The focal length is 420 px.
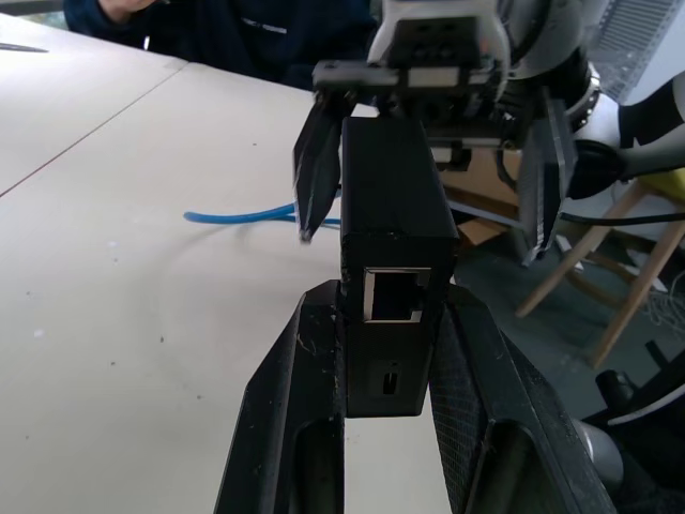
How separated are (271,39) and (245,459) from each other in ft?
2.908

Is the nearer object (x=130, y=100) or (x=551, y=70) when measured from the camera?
(x=551, y=70)

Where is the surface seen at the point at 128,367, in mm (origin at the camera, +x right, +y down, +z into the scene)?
(-113, 57, 221)

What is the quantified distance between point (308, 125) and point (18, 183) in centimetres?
28.0

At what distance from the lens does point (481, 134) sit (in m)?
0.180

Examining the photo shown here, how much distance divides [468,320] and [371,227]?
0.024 metres

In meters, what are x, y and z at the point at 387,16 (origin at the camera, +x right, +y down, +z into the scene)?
(0.017, -0.093, 0.158)

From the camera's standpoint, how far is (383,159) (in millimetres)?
93

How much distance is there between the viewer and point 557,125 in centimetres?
15.0

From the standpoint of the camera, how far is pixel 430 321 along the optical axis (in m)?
0.083

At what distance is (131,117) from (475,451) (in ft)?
1.610

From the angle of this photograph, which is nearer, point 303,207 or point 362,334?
point 362,334

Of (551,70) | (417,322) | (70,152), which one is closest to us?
(417,322)

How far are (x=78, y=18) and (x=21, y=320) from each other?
0.692m

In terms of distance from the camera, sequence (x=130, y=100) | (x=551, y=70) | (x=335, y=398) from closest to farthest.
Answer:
(x=335, y=398) → (x=551, y=70) → (x=130, y=100)

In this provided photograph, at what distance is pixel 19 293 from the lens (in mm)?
238

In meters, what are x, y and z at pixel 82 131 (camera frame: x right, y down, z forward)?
(-0.247, -0.123, 0.395)

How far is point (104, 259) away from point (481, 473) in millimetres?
279

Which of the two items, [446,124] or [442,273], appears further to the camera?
[446,124]

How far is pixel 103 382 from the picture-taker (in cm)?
21.1

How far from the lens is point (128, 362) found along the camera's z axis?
0.735 ft

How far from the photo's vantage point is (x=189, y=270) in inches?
11.34

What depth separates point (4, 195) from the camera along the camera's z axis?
298mm
